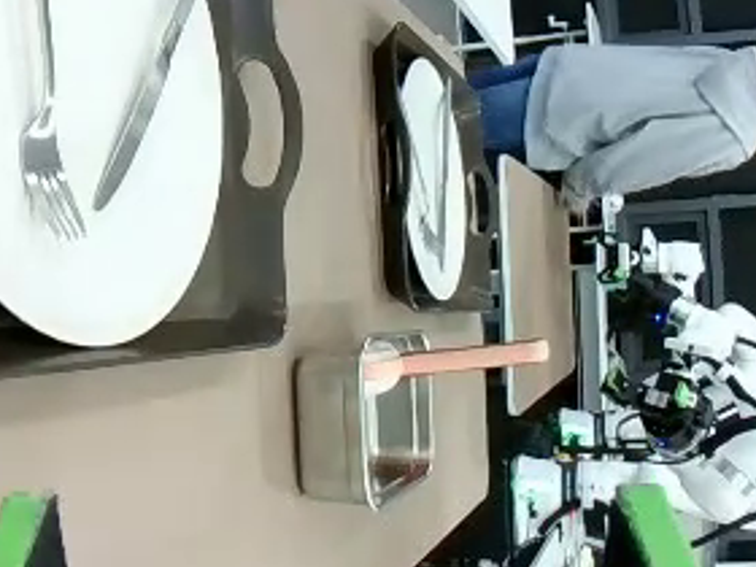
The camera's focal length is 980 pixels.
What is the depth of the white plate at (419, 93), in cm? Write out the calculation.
Real size: about 25.4 cm
Edge pixels: (429, 62), (440, 297)
Size in pixels = sqrt((440 - 429)^2 + (297 - 62)^2) = 235 px
Distance from the camera = focal length * real size / size in pixels = 980 * 25.4 / 235 = 105.9 cm
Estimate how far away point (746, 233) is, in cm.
391.2
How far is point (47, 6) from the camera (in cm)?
41.1
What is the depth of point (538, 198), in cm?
256.5
